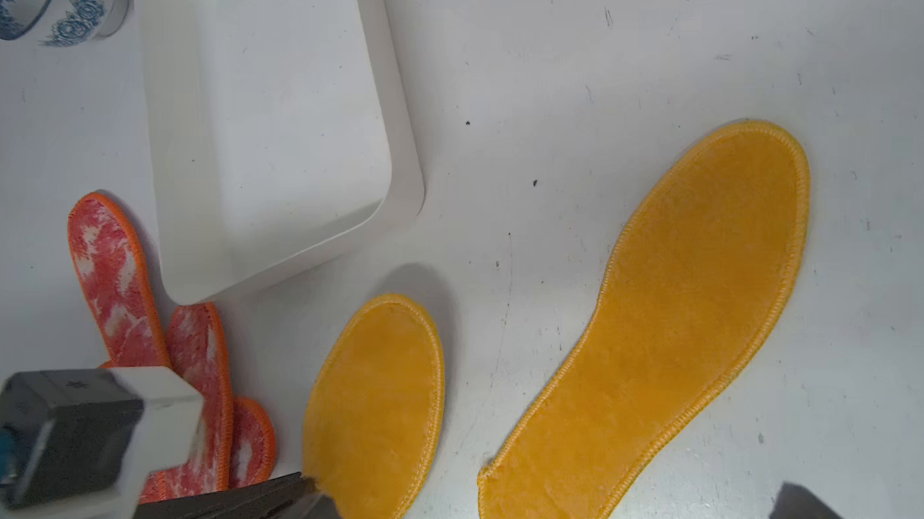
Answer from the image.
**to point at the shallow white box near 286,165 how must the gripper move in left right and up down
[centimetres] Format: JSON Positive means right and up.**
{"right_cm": -16.5, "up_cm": 0.1}

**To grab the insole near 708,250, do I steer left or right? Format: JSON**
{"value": "right"}

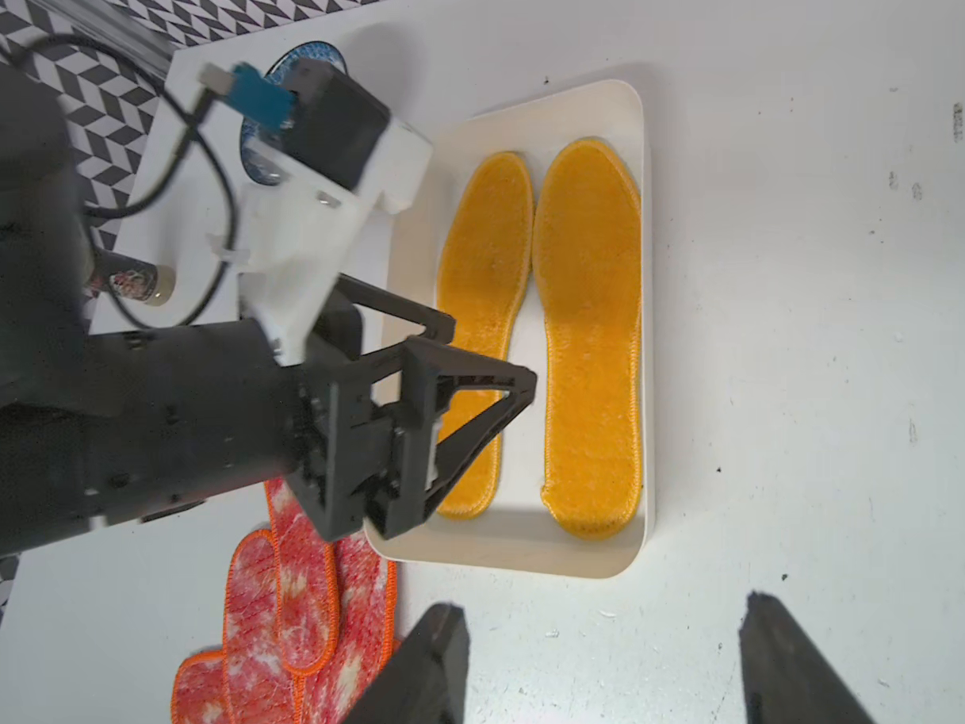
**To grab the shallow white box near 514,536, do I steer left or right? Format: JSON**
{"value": "left"}

